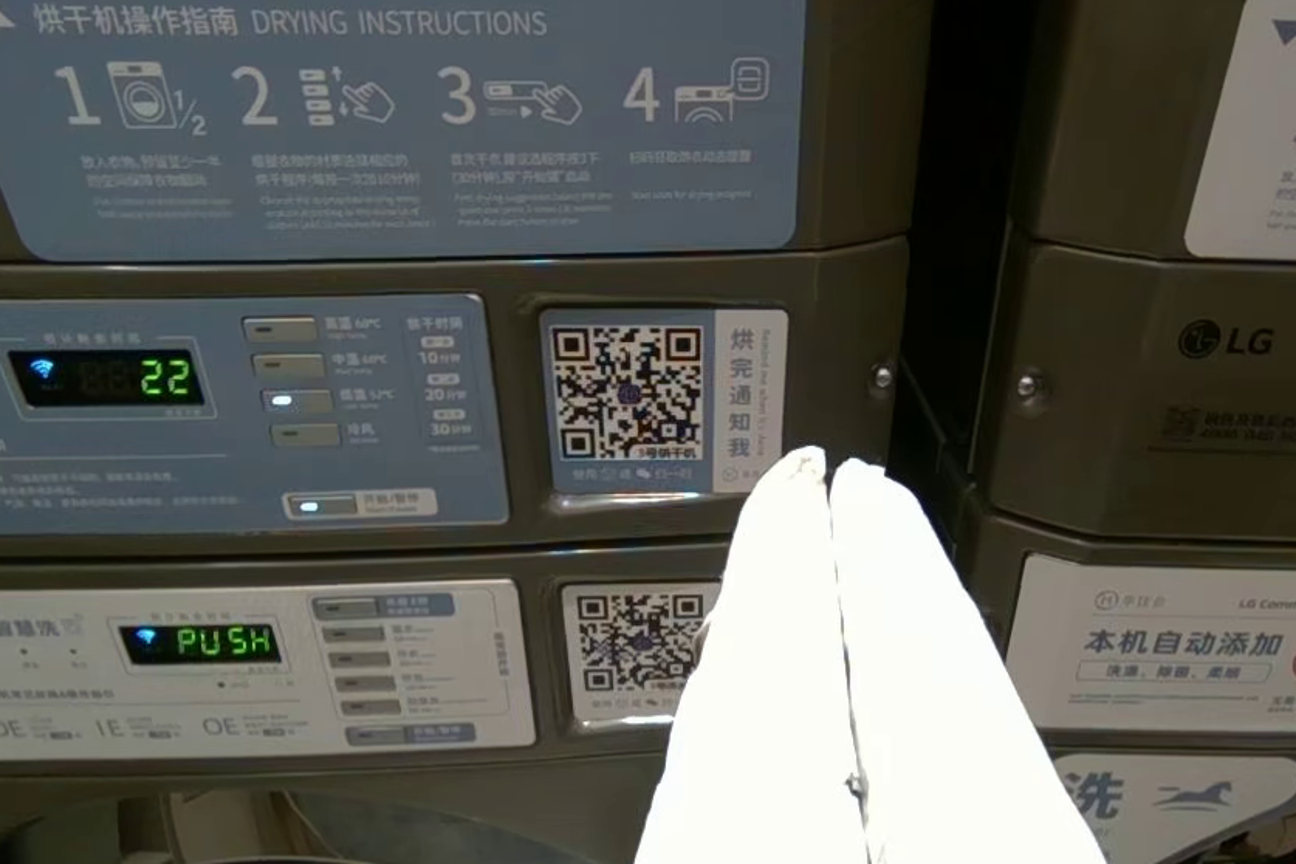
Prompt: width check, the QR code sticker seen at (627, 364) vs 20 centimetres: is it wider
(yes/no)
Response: no

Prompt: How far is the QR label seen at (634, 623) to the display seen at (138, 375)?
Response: Approximately 23.3 centimetres.

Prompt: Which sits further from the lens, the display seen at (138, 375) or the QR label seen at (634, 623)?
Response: The QR label is the more distant one.

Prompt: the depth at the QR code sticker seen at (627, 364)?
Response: Roughly 42.2 centimetres.

